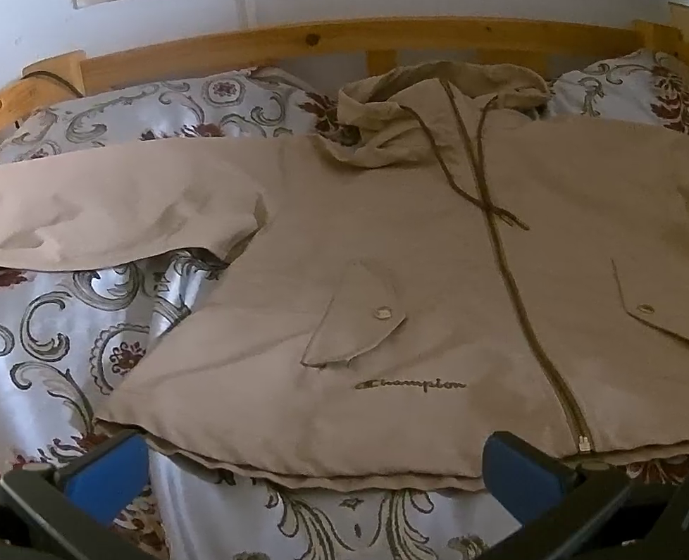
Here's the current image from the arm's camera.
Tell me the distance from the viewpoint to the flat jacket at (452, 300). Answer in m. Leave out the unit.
0.459
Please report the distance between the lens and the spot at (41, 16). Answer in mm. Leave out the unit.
732
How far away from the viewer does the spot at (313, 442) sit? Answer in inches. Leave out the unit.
12.2
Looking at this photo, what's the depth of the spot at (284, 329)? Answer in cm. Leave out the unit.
41.6
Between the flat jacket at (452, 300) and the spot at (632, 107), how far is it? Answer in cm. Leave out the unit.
45.3
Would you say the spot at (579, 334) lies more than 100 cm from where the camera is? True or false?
False
